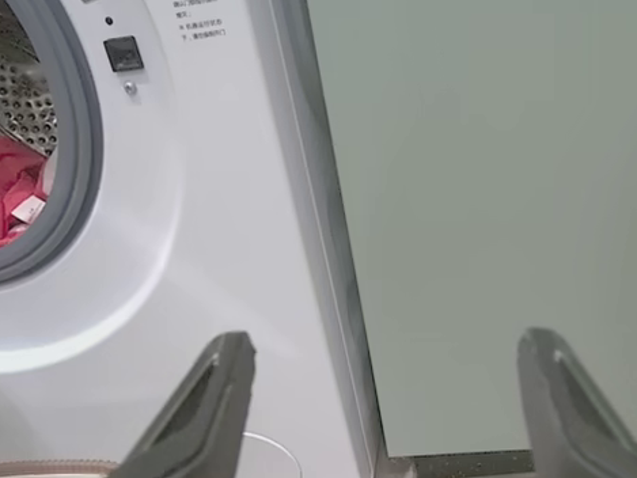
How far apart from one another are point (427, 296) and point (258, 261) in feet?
0.479

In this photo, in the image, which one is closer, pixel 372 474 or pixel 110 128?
pixel 110 128

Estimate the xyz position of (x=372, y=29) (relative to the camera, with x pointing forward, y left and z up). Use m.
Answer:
(0.473, -0.039, 0.144)

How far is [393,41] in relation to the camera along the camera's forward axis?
0.475 m

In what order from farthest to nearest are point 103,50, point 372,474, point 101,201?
1. point 372,474
2. point 101,201
3. point 103,50

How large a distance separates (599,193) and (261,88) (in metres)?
0.268

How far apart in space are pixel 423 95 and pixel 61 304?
38.1 centimetres

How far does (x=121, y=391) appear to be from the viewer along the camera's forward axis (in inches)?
25.47

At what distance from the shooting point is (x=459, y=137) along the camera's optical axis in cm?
49.9

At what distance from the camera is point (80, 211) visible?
1.915ft

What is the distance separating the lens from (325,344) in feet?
1.924

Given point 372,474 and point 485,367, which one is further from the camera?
point 372,474

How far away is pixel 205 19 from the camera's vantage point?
0.472 m

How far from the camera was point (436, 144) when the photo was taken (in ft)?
1.650

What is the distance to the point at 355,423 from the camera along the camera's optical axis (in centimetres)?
65.3

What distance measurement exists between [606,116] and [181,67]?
30.7 centimetres

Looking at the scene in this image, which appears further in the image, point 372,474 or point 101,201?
point 372,474

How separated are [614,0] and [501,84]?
91 millimetres

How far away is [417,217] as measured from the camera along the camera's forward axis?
534mm

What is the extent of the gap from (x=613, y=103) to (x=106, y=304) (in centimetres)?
45.9

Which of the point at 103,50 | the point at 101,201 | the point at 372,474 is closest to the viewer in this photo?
the point at 103,50

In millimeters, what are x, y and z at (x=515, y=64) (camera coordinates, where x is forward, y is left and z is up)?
(469, -140, 123)

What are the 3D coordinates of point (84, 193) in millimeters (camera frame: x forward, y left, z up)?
(575, 191, 36)
